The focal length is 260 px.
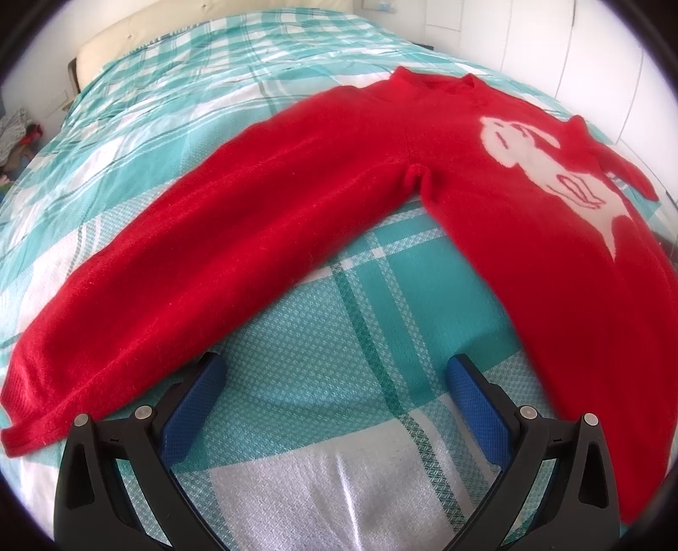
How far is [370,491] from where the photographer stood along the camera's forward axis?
0.205ft

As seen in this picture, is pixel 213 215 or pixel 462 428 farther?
pixel 213 215

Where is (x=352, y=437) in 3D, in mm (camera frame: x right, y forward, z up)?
(6, 78, -53)

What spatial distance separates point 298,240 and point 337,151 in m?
0.07

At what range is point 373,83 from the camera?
0.24m

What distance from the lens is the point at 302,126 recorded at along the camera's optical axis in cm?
16.1

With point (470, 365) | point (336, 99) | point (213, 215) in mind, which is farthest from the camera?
point (336, 99)

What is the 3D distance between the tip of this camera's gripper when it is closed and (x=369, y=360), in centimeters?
3.8

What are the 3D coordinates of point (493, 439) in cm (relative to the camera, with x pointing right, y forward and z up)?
(4.9, 6.0, -4.9)

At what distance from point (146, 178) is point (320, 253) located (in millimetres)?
154

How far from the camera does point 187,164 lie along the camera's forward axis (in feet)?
0.50

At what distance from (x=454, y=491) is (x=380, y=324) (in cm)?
7.2

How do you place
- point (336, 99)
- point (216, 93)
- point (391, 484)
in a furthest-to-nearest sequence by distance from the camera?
point (216, 93) → point (336, 99) → point (391, 484)

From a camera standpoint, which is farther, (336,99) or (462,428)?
(336,99)

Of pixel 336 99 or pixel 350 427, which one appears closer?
pixel 350 427

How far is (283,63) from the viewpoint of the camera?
1.149 feet

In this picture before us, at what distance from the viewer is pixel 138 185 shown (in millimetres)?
145

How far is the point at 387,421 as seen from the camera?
0.08 meters

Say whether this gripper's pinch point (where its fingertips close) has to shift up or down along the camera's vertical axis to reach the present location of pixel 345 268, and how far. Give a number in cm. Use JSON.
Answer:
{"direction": "up", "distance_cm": 4.1}

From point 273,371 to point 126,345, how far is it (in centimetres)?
6.9

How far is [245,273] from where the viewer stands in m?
0.10

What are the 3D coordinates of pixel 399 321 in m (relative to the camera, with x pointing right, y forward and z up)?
(0.026, 0.103, -0.016)

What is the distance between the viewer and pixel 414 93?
0.22m

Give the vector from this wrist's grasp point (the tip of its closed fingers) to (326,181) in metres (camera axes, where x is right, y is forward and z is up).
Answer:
(-0.004, 0.003, 0.089)

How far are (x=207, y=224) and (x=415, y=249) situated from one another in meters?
0.10

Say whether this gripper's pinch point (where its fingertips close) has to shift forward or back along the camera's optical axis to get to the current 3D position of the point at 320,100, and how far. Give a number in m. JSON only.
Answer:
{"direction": "forward", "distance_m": 0.050}
